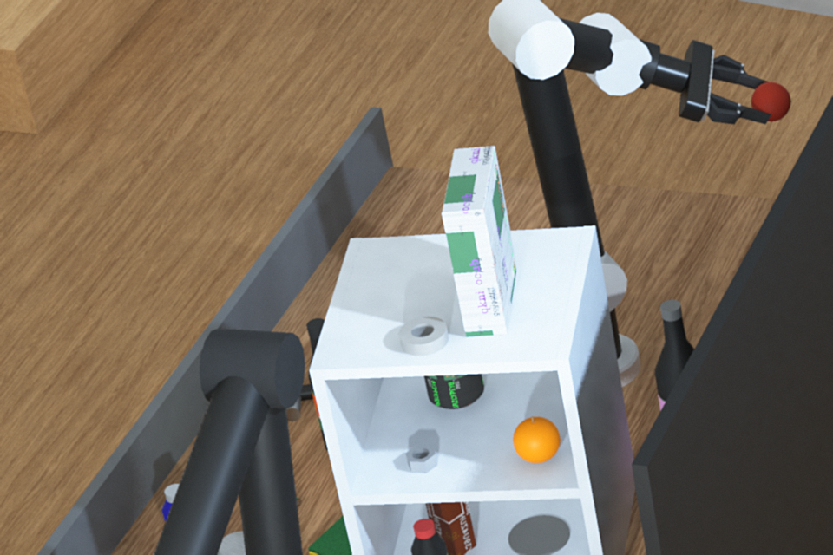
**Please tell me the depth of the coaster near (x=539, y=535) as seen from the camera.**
4.55 m

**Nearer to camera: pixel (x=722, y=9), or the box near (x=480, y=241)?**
the box near (x=480, y=241)

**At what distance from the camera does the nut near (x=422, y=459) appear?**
4.35 m

